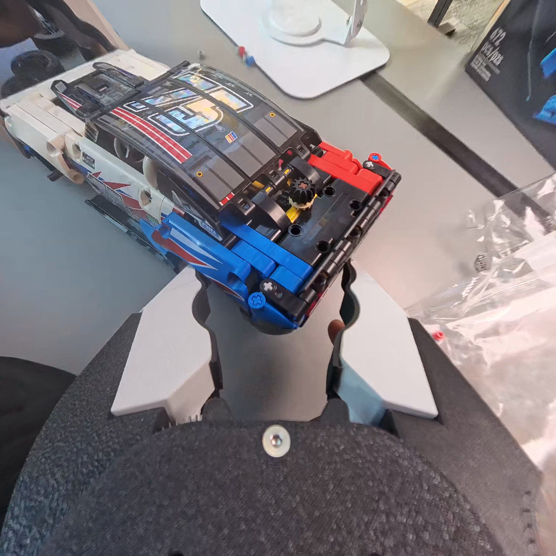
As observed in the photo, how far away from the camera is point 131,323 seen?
0.084 meters

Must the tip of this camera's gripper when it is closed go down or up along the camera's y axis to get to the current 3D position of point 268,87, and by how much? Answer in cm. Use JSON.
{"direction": "up", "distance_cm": 20.6}

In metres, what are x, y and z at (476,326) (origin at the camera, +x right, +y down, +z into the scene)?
(0.149, 0.036, 0.175)

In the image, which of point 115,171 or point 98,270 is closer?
point 115,171

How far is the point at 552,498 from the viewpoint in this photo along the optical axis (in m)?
0.134

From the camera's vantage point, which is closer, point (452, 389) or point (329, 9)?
point (452, 389)

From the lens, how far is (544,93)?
0.252m

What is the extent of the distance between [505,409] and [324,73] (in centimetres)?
37.1

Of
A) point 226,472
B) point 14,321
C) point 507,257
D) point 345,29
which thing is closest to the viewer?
point 226,472

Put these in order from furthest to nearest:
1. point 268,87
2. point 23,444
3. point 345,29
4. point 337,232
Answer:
point 345,29, point 268,87, point 23,444, point 337,232

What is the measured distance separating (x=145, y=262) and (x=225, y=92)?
137 mm

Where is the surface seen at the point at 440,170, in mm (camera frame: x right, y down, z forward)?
(175, -115, 251)

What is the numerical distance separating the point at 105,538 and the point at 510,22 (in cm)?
48.2

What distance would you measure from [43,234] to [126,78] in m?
0.140

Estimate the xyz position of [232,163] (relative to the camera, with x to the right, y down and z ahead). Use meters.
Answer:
(-0.022, -0.055, 0.112)

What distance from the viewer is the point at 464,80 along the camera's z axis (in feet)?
0.998

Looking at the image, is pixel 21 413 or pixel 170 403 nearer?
pixel 170 403

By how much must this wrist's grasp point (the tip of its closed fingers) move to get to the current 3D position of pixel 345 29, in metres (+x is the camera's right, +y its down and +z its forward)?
(0.089, -0.313, 0.155)

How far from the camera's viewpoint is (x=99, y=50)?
216 mm

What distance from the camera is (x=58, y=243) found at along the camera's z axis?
0.632 ft

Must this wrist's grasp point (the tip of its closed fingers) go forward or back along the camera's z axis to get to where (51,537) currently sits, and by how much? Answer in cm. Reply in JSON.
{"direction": "back", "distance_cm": 11.3}

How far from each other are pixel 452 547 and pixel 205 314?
0.092 m

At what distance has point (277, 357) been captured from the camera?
0.584ft

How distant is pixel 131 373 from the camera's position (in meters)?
0.067

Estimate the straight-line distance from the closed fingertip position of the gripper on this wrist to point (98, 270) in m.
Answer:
0.149

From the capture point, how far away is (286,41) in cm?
28.8
